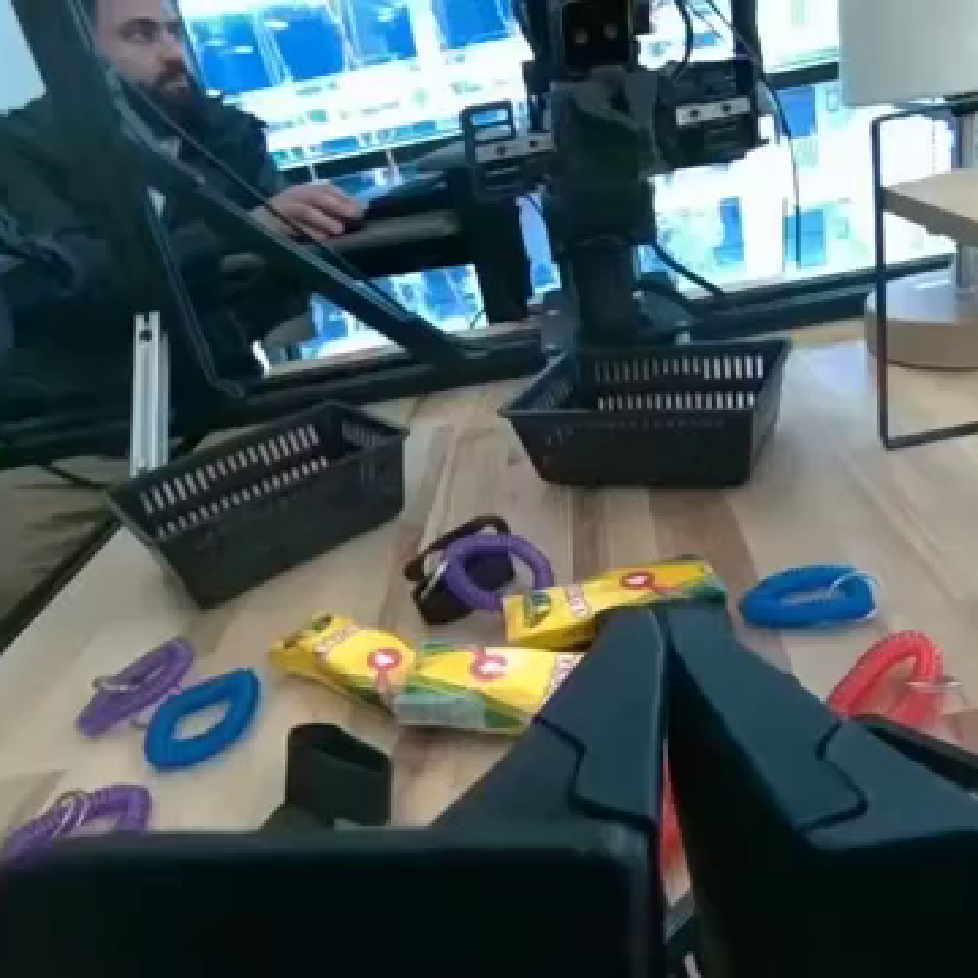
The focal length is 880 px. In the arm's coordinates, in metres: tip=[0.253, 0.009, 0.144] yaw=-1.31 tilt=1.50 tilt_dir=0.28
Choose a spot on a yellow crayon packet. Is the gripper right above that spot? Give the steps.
Yellow crayon packet: at (479, 691)
Spot straight below the gripper: below the image
Error right in the image: about -0.082 m
Error up in the image: about 0.180 m
Image right, in the arm's axes = (cos(yaw), sin(yaw)) = (cos(-1.31), sin(-1.31)) = (0.258, -0.966)
Image up, in the arm's axes = (-sin(yaw), cos(yaw)) = (0.966, 0.258)
Move = error right * image right + error up * image up = -0.082 * (0.258, -0.966) + 0.180 * (0.966, 0.258) = (0.153, 0.126) m
New position = tip + move = (0.253, 0.009) + (0.153, 0.126) = (0.406, 0.135) m
Length of the move = sqrt(0.153^2 + 0.126^2) = 0.198 m
Lined up (within 0.02 m)? 0.198 >= 0.02, so no
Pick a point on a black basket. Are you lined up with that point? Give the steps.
Black basket: at (631, 417)
Spot straight below the gripper: below the image
Error right in the image: about -0.012 m
Error up in the image: about 0.367 m
Image right, in the arm's axes = (cos(yaw), sin(yaw)) = (cos(-1.31), sin(-1.31)) = (0.258, -0.966)
Image up, in the arm's axes = (-sin(yaw), cos(yaw)) = (0.966, 0.258)
Move = error right * image right + error up * image up = -0.012 * (0.258, -0.966) + 0.367 * (0.966, 0.258) = (0.351, 0.106) m
New position = tip + move = (0.253, 0.009) + (0.351, 0.106) = (0.604, 0.115) m
Length of the move = sqrt(0.351^2 + 0.106^2) = 0.367 m
Lined up (within 0.02 m)? 0.367 >= 0.02, so no
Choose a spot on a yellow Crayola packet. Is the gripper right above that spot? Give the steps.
Yellow Crayola packet: at (552, 615)
Spot straight below the gripper: below the image
Error right in the image: about -0.058 m
Error up in the image: about 0.234 m
Image right, in the arm's axes = (cos(yaw), sin(yaw)) = (cos(-1.31), sin(-1.31)) = (0.258, -0.966)
Image up, in the arm's axes = (-sin(yaw), cos(yaw)) = (0.966, 0.258)
Move = error right * image right + error up * image up = -0.058 * (0.258, -0.966) + 0.234 * (0.966, 0.258) = (0.211, 0.116) m
New position = tip + move = (0.253, 0.009) + (0.211, 0.116) = (0.464, 0.125) m
Length of the move = sqrt(0.211^2 + 0.116^2) = 0.241 m
Lined up (within 0.02 m)? 0.241 >= 0.02, so no
